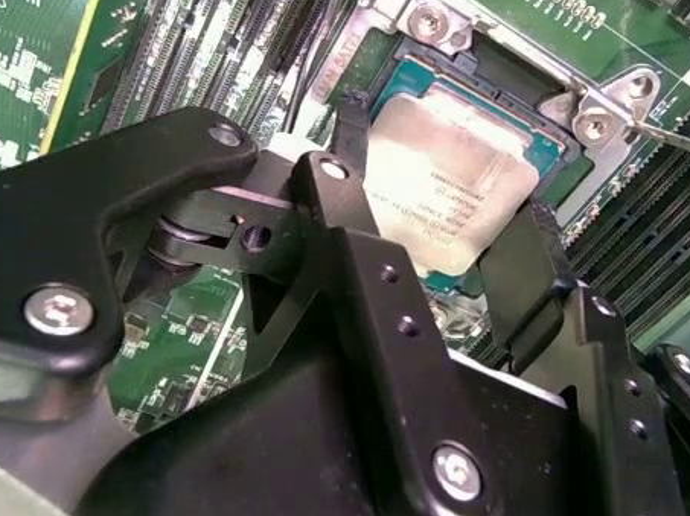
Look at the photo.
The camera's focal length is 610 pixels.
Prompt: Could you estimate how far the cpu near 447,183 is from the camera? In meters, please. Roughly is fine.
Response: ~0.14 m.

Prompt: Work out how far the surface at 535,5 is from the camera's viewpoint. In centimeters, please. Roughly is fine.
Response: ~13 cm.

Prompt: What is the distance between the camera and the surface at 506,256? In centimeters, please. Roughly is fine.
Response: ~14 cm.

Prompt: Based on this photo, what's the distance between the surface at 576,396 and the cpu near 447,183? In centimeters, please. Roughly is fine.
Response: ~6 cm.

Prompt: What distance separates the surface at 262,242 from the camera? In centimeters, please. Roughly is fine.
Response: ~11 cm.

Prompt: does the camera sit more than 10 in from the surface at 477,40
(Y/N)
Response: N.

